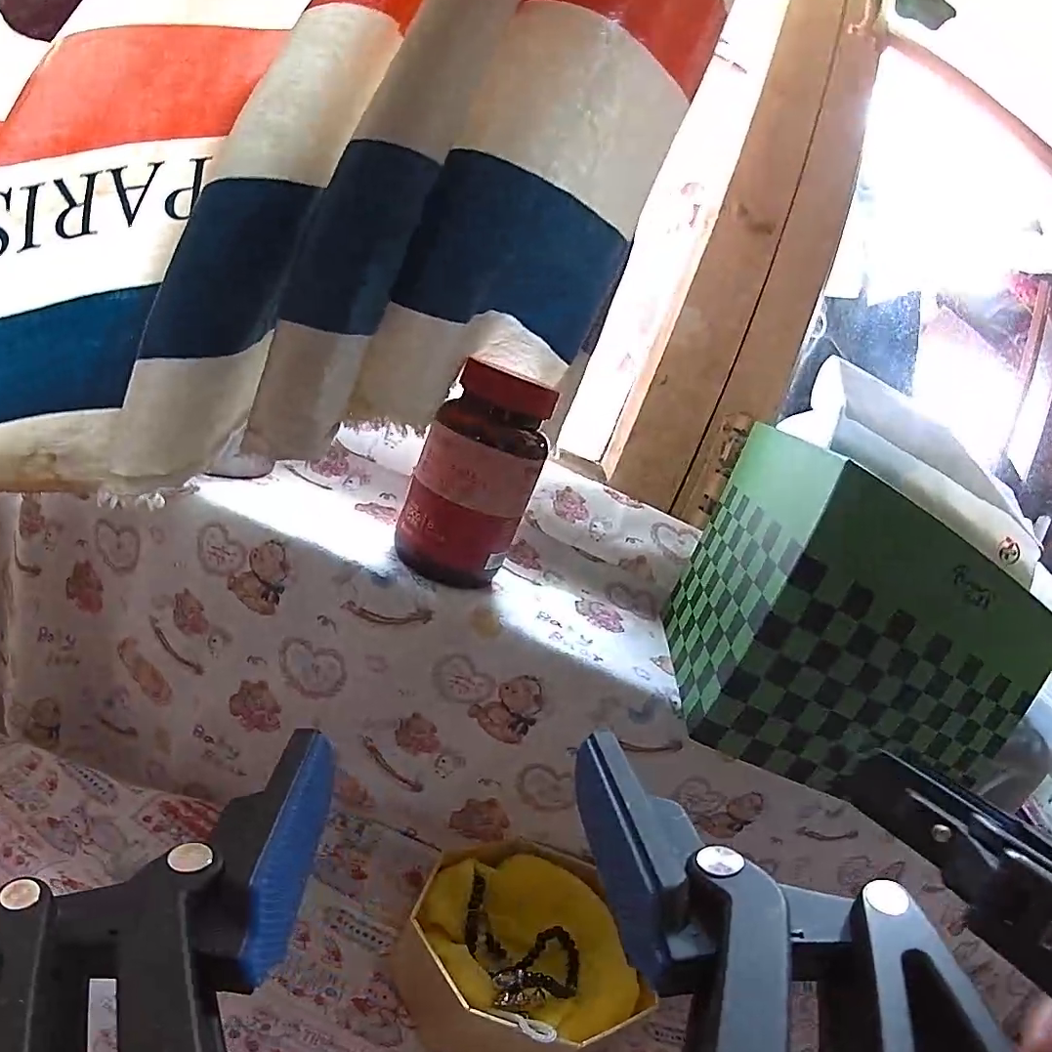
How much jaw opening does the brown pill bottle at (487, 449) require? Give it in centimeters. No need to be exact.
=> I'd put it at 5 cm.
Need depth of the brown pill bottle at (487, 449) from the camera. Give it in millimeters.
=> Looks like 258 mm.
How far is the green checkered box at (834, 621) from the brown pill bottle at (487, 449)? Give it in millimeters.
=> Around 164 mm, point to point.
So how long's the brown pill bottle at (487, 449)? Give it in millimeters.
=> I'd put the brown pill bottle at (487, 449) at 101 mm.
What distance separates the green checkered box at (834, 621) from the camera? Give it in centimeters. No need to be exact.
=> Roughly 20 cm.
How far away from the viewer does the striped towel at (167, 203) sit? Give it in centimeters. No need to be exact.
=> It's roughly 23 cm from the lens.
